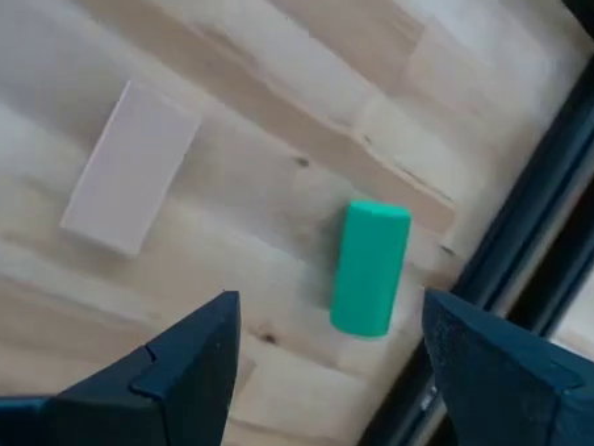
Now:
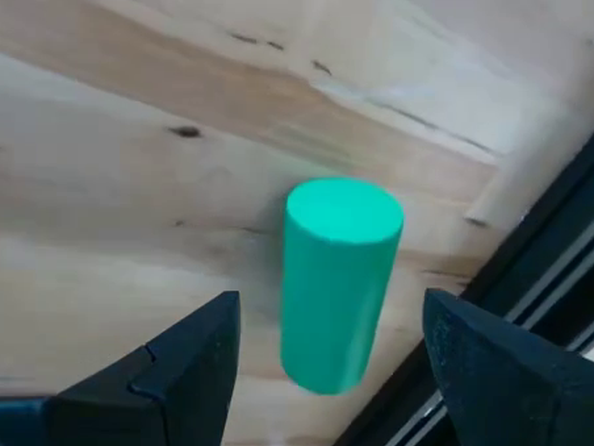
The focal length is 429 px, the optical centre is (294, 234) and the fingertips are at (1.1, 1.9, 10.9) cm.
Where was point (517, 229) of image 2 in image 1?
[471, 260]
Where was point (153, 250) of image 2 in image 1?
[267, 231]
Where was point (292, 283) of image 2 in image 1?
[345, 262]
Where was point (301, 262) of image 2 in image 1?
[355, 235]
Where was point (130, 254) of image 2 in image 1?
[255, 231]
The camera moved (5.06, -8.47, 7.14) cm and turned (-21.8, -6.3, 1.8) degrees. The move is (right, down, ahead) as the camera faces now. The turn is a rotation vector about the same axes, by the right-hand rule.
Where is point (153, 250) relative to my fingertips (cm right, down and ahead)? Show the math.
Same point in image 1: (267, 231)
Lens distortion: small
Corrected for the turn = (267, 231) rotated by (21.8, 6.3, -1.8) degrees = (312, 59)
Disparity in y = 59 − 250 = -191 px
Pixels from centre = 59 − 234 = -175 px
Depth = (focal length × move down − pixels from centre × move ahead) ÷ disparity = (429 × (-8.47) − (-175) × 7.14) ÷ (-191) = (-3633.63 − (-1249.5)) ÷ (-191) = -2384.13 ÷ (-191) = 12.5 cm
Right of the camera = (x − centre x) × depth ÷ focal length = (153 − 294) × 12.5 ÷ 429 = -4.1 cm
Down from the camera = (y − centre y) × depth ÷ focal length = (250 − 234) × 12.5 ÷ 429 = 0.5 cm
Offset = (right, down, depth) − fingertips = (-4.1, 0.5, 12.5) − (1.1, 1.9, 10.9) = (-5.2, -1.4, 1.6) cm
Between the fingers? no
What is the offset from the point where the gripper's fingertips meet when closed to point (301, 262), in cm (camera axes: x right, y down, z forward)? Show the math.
Same point in image 1: (355, 235)
Lens distortion: small
Corrected for the turn = (355, 235) rotated by (21.8, 6.3, -1.8) degrees = (409, 58)
Disparity in y = 58 − 262 = -204 px
Pixels from centre = 58 − 234 = -176 px
Depth = (focal length × move down − pixels from centre × move ahead) ÷ disparity = (429 × (-8.47) − (-176) × 7.14) ÷ (-204) = (-3633.63 − (-1256.64)) ÷ (-204) = -2376.99 ÷ (-204) = 11.7 cm
Right of the camera = (x − centre x) × depth ÷ focal length = (301 − 294) × 11.7 ÷ 429 = 0.2 cm
Down from the camera = (y − centre y) × depth ÷ focal length = (262 − 234) × 11.7 ÷ 429 = 0.8 cm
Offset = (right, down, depth) − fingertips = (0.2, 0.8, 11.7) − (1.1, 1.9, 10.9) = (-0.9, -1.1, 0.8) cm
Between the fingers? maybe
